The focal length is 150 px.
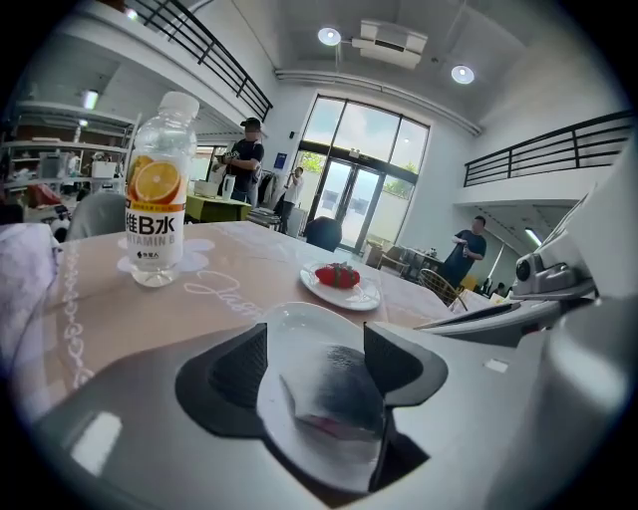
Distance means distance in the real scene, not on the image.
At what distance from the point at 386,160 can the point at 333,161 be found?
144.6 cm

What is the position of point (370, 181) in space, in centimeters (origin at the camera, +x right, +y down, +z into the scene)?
(139.1, -193.5, 373.5)

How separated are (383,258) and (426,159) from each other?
302.0cm

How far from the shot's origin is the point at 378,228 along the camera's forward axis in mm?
3972

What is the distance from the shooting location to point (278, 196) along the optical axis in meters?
3.88

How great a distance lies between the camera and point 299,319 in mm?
146

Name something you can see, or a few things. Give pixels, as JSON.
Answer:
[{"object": "worktop", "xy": [120, 320]}]

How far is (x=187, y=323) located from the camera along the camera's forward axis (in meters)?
0.10

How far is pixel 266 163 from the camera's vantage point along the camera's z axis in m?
3.81

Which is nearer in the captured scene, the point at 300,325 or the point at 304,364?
the point at 304,364

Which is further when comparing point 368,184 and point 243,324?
point 368,184

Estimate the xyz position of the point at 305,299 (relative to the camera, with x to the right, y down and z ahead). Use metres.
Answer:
(-0.018, 0.064, 0.201)

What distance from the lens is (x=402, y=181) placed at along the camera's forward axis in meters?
3.58

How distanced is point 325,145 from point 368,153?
1.20 metres

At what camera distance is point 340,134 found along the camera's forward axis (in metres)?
3.52

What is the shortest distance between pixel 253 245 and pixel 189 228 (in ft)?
0.53

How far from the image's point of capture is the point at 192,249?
0.21 meters
